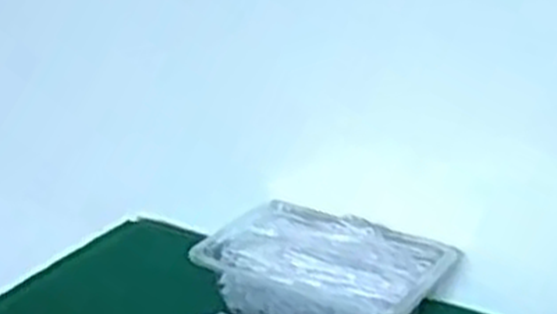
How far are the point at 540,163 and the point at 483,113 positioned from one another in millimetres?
79

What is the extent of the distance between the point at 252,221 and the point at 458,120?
34.4 centimetres

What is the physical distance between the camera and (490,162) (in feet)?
3.514

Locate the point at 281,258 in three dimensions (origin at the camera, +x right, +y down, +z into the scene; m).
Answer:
(0.003, 0.075, 0.754)

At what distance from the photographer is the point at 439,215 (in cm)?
110.2

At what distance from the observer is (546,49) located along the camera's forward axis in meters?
1.014

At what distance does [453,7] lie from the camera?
1.042 meters

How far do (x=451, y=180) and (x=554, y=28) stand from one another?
0.199 metres

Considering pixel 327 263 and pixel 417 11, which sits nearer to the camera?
pixel 327 263

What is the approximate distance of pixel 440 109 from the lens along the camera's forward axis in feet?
3.577

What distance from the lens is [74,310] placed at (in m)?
0.793

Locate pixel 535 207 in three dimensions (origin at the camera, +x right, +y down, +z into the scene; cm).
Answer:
(26.7, 5.2, 104.9)

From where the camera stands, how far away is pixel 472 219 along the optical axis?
3.566 ft

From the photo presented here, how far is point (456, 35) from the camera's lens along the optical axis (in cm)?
104.9

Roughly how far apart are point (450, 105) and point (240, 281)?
407 mm

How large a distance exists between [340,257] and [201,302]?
0.141m

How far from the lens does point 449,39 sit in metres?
1.055

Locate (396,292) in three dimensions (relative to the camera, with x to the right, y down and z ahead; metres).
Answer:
(0.085, 0.097, 0.732)

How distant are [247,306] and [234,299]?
0.012m

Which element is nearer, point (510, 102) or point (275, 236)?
point (275, 236)

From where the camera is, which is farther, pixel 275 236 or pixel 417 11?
pixel 417 11
